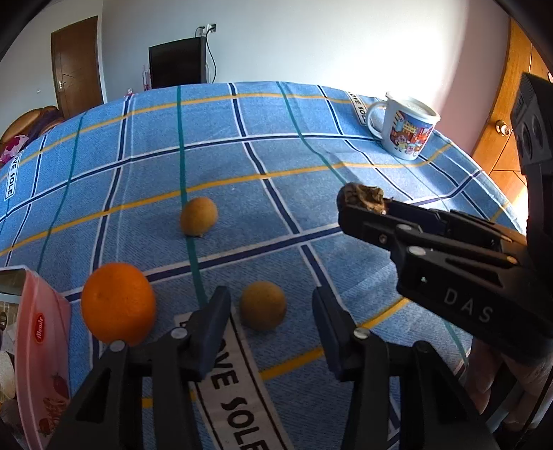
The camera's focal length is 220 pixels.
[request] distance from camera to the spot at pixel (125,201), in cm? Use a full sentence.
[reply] The z-distance from the camera to the spot at pixel (125,201) is 16.0 centimeters.
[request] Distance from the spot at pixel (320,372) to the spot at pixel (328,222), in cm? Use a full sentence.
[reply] A straight line from the spot at pixel (328,222) to the spot at pixel (320,372) would be 11.4 centimeters long.
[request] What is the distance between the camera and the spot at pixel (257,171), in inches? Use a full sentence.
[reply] The distance between the lens and the spot at pixel (257,171) is 8.2 inches.
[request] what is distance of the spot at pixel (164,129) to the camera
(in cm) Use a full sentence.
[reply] In this image, the depth of the spot at pixel (164,129) is roughly 22.2 centimeters.
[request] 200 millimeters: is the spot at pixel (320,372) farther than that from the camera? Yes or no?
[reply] No
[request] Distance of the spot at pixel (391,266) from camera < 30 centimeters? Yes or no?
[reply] Yes
